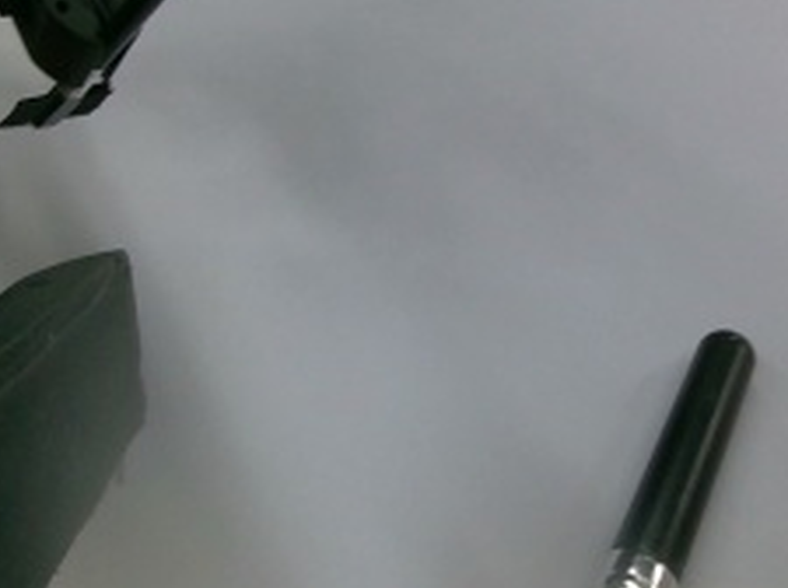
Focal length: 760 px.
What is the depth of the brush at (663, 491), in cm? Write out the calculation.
True size ≈ 1.6 cm
Edges: (639, 483), (705, 506)
Size in the image = √((705 − 639)² + (506 − 483)²) = 70 px
Depth = focal length × true size / size in the image = 760 × 1.6 / 70 = 17.4 cm
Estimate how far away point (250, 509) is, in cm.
20.1
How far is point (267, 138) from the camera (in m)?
0.325
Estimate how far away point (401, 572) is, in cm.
18.7
